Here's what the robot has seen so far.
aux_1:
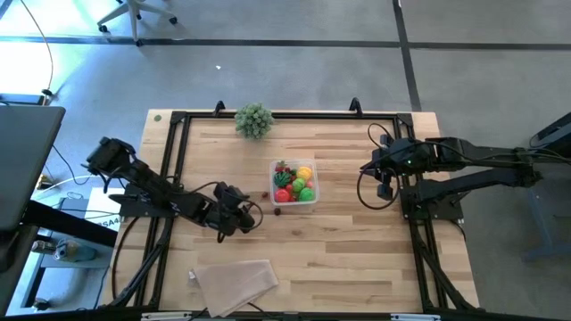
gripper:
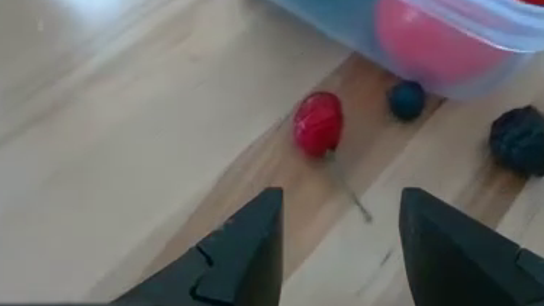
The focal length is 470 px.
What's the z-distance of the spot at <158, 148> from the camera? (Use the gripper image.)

0.176 m.

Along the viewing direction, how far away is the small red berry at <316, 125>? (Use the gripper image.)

0.166 m.

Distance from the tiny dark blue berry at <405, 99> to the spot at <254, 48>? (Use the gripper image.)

0.068 m.

